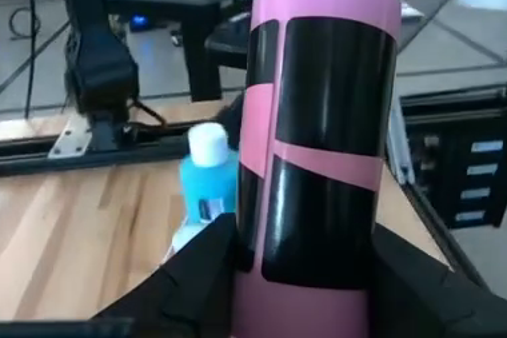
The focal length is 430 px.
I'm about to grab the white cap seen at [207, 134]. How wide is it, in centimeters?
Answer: 2.6 cm
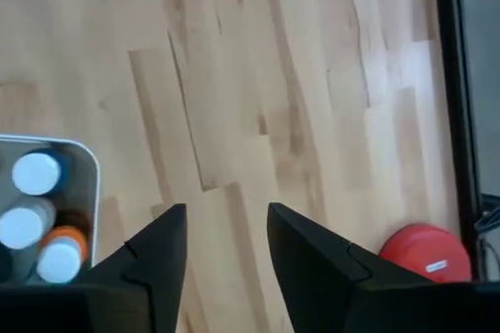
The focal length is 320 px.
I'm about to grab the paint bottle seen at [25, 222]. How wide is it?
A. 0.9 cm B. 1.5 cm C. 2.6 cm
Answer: C. 2.6 cm
